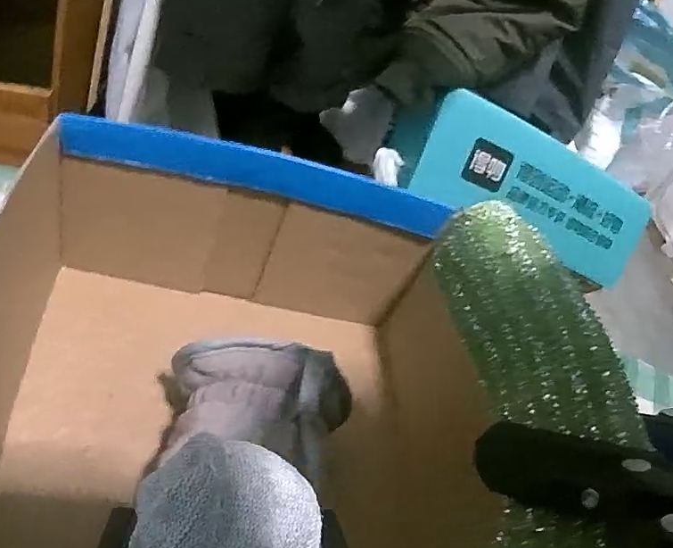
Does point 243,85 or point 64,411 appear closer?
point 64,411

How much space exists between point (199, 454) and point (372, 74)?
0.594 meters

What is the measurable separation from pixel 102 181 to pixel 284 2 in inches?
14.43

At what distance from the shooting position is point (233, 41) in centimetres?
52.8

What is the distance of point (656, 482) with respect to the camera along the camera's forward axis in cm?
9.2

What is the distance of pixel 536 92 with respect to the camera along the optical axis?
60.3cm

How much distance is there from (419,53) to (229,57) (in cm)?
19.6

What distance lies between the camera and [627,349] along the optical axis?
1.264 metres

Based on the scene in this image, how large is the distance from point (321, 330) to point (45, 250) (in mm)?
179

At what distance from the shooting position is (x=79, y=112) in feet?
2.410

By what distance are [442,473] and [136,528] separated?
0.673ft

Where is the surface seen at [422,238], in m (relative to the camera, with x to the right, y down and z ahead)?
(0.050, -0.021, 0.317)

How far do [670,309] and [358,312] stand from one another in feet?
5.360

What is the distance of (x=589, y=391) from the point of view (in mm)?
128

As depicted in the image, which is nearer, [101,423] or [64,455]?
[64,455]

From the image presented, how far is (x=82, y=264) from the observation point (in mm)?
314

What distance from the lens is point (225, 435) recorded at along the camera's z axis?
0.220 metres

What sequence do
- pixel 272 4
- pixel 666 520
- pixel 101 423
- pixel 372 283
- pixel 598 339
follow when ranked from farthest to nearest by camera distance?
pixel 272 4
pixel 372 283
pixel 101 423
pixel 598 339
pixel 666 520

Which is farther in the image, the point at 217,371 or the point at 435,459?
the point at 435,459

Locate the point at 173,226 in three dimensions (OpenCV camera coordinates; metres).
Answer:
(-0.091, -0.029, 0.301)

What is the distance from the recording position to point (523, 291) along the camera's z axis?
5.68 inches

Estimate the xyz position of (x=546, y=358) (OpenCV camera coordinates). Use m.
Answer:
(0.056, 0.020, 0.137)

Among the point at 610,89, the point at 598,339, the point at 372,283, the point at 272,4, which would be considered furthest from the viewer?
the point at 610,89
